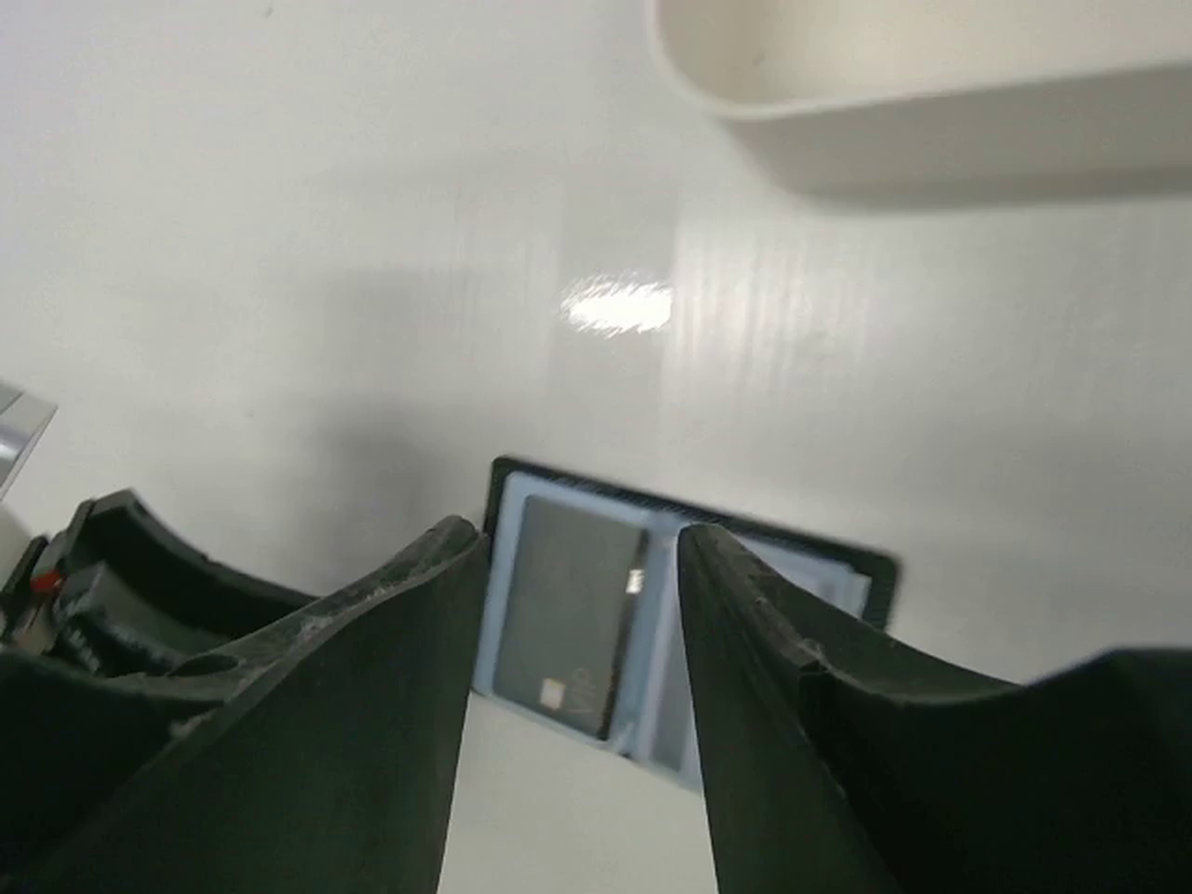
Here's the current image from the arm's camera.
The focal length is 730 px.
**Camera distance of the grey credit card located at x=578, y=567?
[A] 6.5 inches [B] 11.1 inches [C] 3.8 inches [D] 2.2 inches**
[B]

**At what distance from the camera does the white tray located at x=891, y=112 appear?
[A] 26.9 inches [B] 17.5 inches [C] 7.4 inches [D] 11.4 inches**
[C]

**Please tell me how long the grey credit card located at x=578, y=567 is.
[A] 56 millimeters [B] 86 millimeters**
[B]

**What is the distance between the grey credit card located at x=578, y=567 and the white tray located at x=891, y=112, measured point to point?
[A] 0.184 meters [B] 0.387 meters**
[A]

